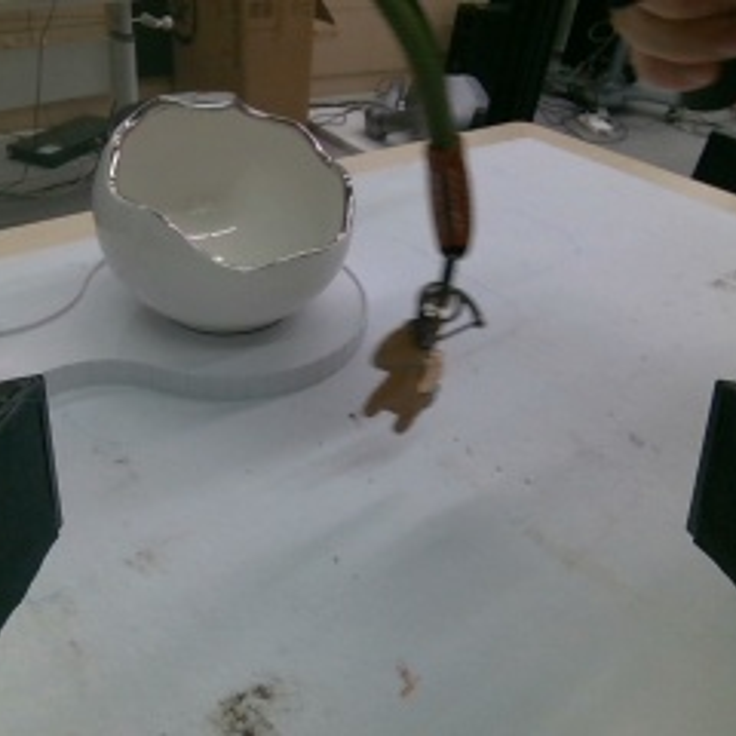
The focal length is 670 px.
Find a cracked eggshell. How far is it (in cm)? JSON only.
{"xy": [222, 210], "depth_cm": 39.8}
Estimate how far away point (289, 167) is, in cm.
38.4
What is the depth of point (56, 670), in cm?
22.3
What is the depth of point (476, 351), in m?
0.40
